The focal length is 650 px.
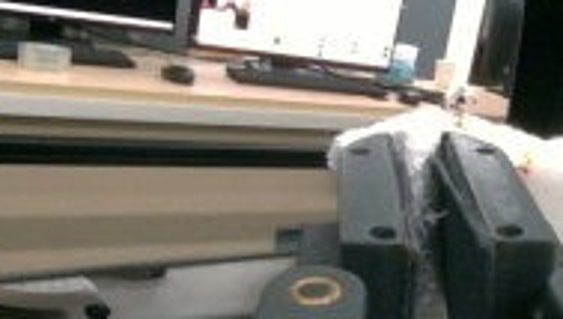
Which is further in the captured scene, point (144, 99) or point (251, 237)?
point (251, 237)

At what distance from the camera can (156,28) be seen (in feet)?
5.73

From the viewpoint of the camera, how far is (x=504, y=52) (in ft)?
7.76

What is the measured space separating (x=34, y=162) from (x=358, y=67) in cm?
112.5

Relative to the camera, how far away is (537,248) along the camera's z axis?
72 mm

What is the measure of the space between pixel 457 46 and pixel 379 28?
368.5cm

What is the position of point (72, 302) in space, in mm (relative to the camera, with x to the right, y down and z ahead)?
(-557, 386, 1818)

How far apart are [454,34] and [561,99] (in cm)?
402.6

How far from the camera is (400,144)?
10.1 centimetres

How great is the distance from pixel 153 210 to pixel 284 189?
1.028 feet

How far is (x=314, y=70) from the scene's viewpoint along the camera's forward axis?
188.9 centimetres

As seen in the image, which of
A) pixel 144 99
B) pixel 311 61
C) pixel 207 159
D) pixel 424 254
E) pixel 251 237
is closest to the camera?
pixel 424 254

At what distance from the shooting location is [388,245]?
79 millimetres

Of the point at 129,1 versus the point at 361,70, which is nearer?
the point at 129,1

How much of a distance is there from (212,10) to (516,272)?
1740 mm

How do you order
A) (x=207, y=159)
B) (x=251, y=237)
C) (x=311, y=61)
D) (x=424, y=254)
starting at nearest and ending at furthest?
1. (x=424, y=254)
2. (x=207, y=159)
3. (x=251, y=237)
4. (x=311, y=61)

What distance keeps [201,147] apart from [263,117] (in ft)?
1.29

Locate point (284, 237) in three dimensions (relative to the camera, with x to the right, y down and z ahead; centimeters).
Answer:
(1.2, 19.5, 164.5)

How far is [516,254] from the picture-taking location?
0.07m

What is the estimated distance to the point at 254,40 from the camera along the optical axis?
1811mm

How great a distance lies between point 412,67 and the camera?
206.3 centimetres

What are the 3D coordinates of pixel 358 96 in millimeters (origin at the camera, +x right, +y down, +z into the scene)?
(212, -169, 1736)

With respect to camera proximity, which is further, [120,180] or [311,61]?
[311,61]
